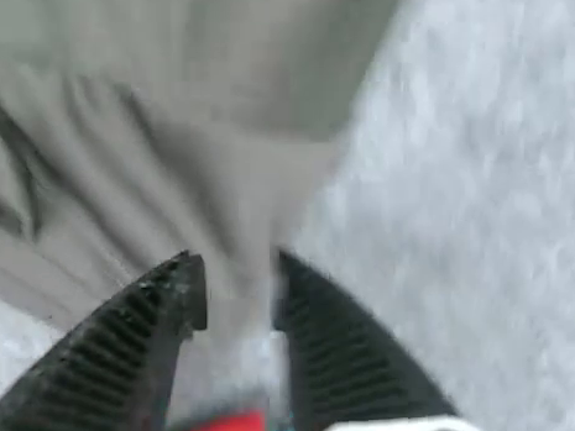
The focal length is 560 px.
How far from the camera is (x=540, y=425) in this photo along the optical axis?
0.898ft

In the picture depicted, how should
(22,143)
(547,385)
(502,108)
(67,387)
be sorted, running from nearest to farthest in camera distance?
(67,387) → (22,143) → (502,108) → (547,385)

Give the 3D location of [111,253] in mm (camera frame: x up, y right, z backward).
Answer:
(-13, -57, -179)

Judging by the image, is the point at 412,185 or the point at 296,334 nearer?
the point at 296,334

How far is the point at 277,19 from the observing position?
171mm

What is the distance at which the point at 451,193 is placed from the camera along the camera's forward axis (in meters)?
0.21

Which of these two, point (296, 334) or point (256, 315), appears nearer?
point (296, 334)

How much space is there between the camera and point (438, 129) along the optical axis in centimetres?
19.9

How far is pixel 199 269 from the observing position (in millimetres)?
127

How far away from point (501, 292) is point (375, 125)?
0.305 ft

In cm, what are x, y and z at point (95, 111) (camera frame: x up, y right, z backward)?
(3.1, -5.8, -16.5)

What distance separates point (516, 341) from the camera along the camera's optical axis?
0.25 m

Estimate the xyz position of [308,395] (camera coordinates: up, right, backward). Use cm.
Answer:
(-2.8, 0.3, -9.0)

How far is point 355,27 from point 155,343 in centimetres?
12.3

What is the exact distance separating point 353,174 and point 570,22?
3.49 inches

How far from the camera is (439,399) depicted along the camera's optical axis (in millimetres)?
90

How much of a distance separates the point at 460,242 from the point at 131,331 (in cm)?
15.2

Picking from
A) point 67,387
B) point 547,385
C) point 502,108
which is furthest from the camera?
point 547,385

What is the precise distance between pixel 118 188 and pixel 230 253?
1.67 inches

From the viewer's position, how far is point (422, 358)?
0.24m

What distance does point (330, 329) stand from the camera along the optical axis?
10.6 centimetres
